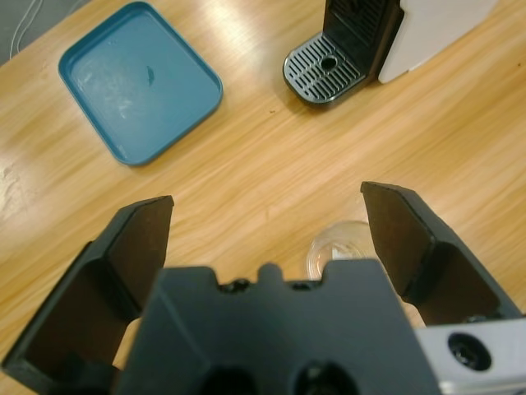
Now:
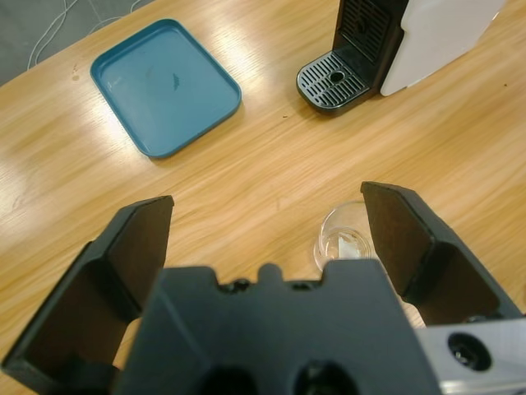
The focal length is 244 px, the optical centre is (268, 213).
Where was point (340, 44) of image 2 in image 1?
[331, 23]
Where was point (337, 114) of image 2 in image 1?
[330, 107]
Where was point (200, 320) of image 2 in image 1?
on the gripper
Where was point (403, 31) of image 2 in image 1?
[403, 11]
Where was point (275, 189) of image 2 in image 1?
[264, 196]
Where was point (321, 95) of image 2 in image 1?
[311, 86]
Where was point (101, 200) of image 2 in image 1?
[81, 214]
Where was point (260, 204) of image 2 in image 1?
[248, 213]
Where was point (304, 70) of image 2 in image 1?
[291, 56]
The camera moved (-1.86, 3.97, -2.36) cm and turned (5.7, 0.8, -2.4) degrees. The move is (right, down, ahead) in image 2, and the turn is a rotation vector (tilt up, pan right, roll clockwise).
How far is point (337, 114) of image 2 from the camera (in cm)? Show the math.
In image 1: (330, 107)
Lens distortion: small
Without the rotation = (330, 107) rotated by (-5.7, -0.8, 2.4) degrees = (328, 138)
Parallax in y = 138 - 114 = 24 px
Pixels from centre = 138 - 213 = -75 px
Depth = (focal length · move down - pixels from centre · move ahead) / parallax = (244 · 3.97 - (-75) · (-2.36)) / 24 = (968.68 - 177) / 24 = 791.68 / 24 = 33.0 cm
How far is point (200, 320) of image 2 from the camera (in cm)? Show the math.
In image 1: it moves with the camera, so can't triangulate
Estimated depth ≈ 4.7 cm
